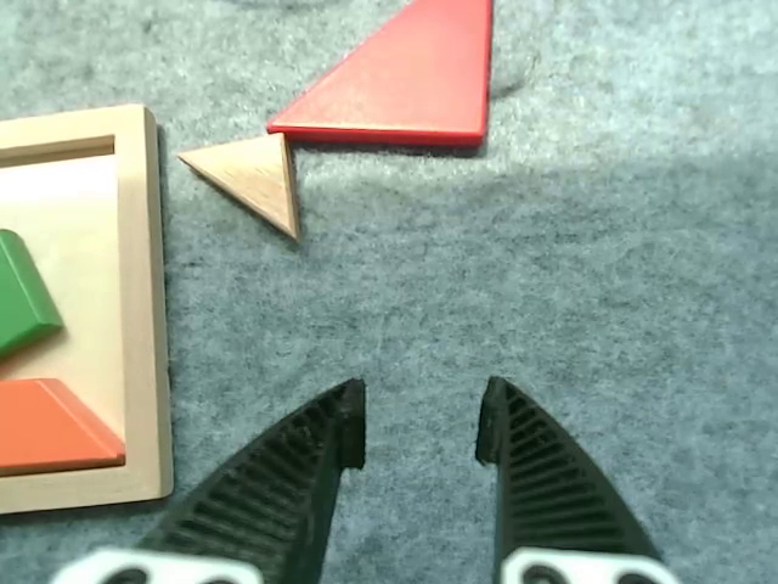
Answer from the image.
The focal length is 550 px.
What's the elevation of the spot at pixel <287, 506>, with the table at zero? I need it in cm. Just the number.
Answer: 7.7
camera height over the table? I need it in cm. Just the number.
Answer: 16.8
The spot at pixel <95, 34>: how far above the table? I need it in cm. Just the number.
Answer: 0.0
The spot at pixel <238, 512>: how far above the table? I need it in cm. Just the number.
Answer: 7.9
